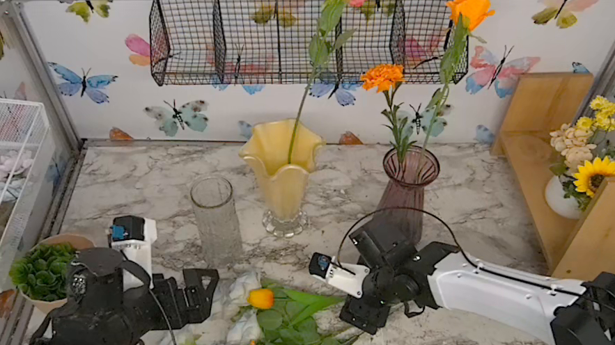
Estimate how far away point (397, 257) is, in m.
0.729
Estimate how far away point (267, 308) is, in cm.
90.6
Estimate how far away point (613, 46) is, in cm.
107.0
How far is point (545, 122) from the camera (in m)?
1.137
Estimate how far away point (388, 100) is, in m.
0.885
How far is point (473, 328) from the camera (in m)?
0.942
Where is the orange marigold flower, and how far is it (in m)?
(383, 77), 0.843 m
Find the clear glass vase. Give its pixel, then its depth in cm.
(212, 196), 95.1 cm
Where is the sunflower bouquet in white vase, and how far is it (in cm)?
(581, 165), 83.7 cm
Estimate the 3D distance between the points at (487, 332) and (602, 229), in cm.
26.2
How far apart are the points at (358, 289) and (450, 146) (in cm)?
55.4
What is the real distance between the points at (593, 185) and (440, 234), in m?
0.316
